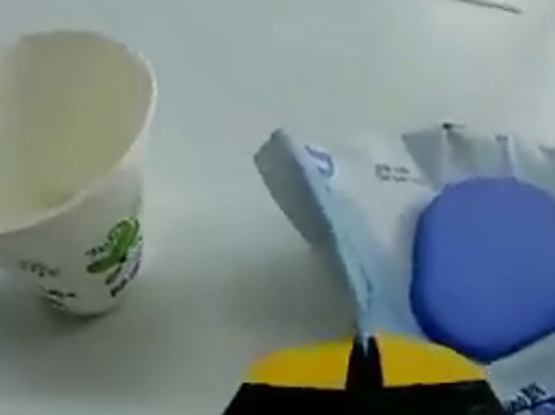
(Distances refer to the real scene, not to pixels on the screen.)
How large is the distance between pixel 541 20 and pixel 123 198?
44.2 cm

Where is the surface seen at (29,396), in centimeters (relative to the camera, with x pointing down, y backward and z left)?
(6.9, -13.5, 9.1)

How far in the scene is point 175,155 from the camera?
0.206 m

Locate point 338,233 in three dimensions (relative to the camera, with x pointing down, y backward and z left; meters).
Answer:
(0.008, -0.131, -0.018)

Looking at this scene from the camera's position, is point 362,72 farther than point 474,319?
Yes

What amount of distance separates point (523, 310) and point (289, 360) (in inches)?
3.60

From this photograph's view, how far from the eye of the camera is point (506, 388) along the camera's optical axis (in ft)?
0.436

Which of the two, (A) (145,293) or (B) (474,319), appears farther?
(A) (145,293)

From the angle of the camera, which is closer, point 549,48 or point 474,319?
point 474,319

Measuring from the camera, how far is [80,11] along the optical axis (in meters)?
0.256

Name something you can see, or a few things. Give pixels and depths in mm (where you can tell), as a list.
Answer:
- paper cup (54, 166): 148 mm
- blue-and-white pouch (345, 203)

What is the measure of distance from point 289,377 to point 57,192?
11.4 centimetres

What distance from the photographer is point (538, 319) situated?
14.3 centimetres

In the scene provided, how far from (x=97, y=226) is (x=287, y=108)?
0.146 meters

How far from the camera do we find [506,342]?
0.137m

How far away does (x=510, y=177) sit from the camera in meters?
0.178

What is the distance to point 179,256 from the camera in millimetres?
178

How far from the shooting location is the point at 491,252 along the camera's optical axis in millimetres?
149
